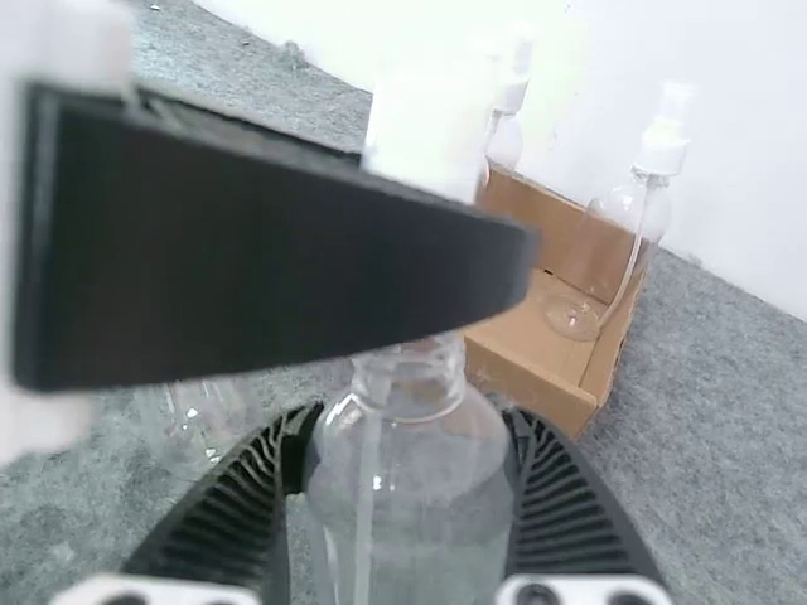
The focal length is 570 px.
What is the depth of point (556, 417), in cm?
24.7
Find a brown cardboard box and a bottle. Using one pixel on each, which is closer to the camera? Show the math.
Brown cardboard box: pixel (570, 387), depth ≈ 23.9 cm
Bottle: pixel (623, 226), depth ≈ 30.8 cm
Comparison: 23.9 < 30.8
Closer to the camera: brown cardboard box
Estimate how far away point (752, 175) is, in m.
0.402
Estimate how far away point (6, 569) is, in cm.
18.7
